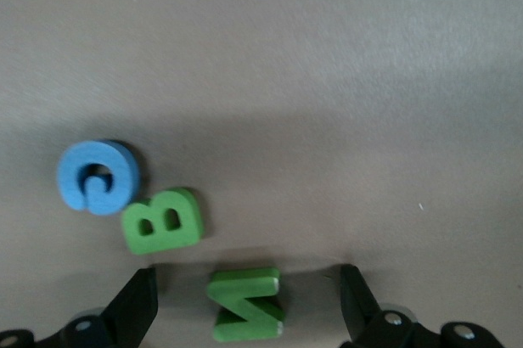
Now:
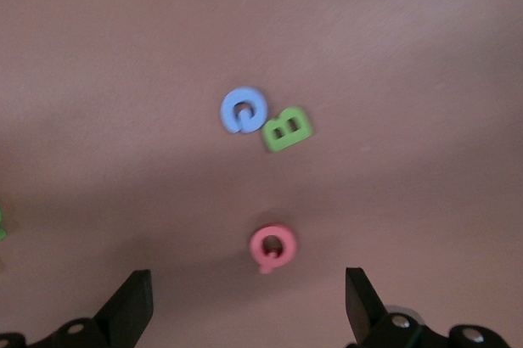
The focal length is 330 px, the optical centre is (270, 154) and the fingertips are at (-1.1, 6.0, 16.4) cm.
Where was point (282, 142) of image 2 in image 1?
[147, 243]
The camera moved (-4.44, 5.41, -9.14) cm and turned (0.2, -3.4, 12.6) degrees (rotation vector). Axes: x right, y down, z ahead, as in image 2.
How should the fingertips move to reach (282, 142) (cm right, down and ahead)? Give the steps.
Match in image 1: (147, 243)
Lens distortion: small
Corrected for the turn = (147, 243) rotated by (-0.2, 3.4, -12.6) degrees = (190, 265)
Disparity in y = 265 - 142 = 123 px
Pixels from centre = 265 - 154 = 111 px
Depth = (focal length · move down - pixels from centre · move ahead) / disparity = (330 · 5.41 - 111 · (-9.14)) / 123 = (1785.3 - (-1014.54)) / 123 = 2799.84 / 123 = 22.8 cm
Right of the camera = (x - centre x) · depth / focal length = (282 - 270) · 22.8 / 330 = 0.8 cm
Down from the camera = (y - centre y) · depth / focal length = (142 - 154) · 22.8 / 330 = -0.8 cm
From the fingertips = (right, down, depth) - fingertips = (0.8, -0.8, 22.8) - (-1.1, 6.0, 16.4) = (1.9, -6.8, 6.4) cm
Between the fingers? no
